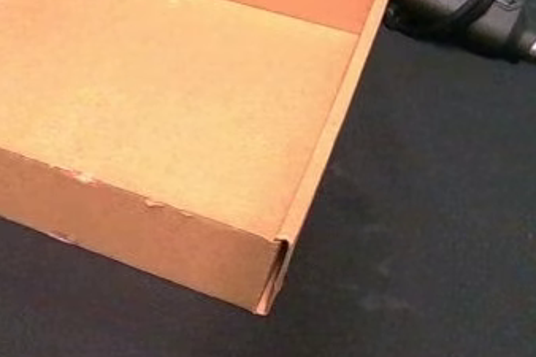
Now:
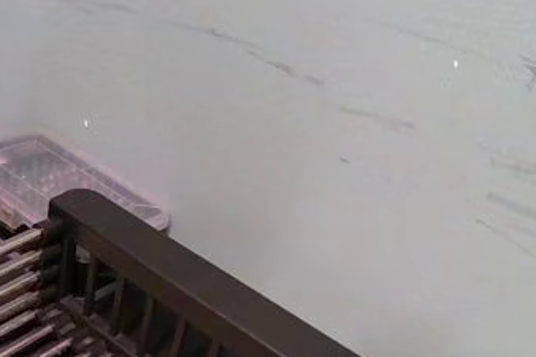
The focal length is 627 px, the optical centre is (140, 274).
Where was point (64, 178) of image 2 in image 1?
out of view
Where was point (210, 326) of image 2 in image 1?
out of view
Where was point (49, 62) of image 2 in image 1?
out of view
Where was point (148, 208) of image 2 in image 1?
out of view
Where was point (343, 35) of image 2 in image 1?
out of view
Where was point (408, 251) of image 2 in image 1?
out of view
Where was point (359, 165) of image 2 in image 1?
out of view
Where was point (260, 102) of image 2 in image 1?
out of view
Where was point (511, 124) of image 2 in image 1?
out of view
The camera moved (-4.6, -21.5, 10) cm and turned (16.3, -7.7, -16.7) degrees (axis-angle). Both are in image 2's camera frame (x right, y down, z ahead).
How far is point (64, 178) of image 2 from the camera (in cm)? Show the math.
Same point in image 1: out of view, so can't triangulate
Depth ≈ 47.8 cm
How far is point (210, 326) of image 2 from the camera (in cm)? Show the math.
Same point in image 1: out of view, so can't triangulate
Depth ≈ 31.7 cm
